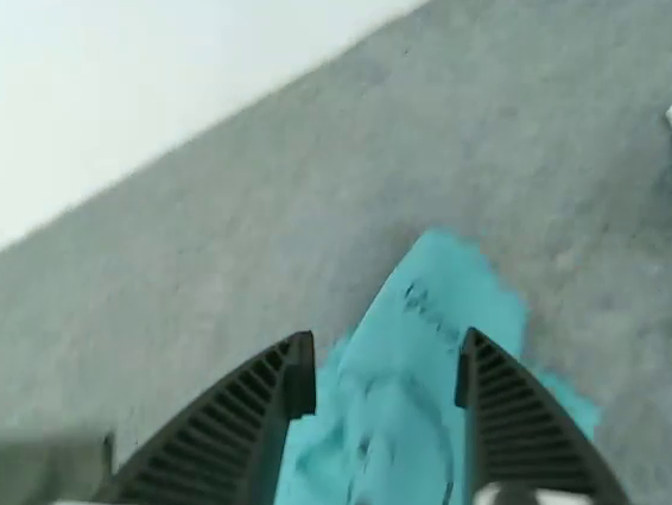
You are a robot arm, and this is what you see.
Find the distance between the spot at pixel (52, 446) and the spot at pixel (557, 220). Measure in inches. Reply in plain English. I'd say 13.6 inches.
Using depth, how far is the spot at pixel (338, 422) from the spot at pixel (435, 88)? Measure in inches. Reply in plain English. ~10.3 inches
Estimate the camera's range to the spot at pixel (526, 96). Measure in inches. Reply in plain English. Its depth is about 15.6 inches.
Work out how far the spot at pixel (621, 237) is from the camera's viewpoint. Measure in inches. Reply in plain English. I'd estimate 13.1 inches.
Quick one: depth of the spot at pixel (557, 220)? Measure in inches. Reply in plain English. About 13.6 inches from the camera.
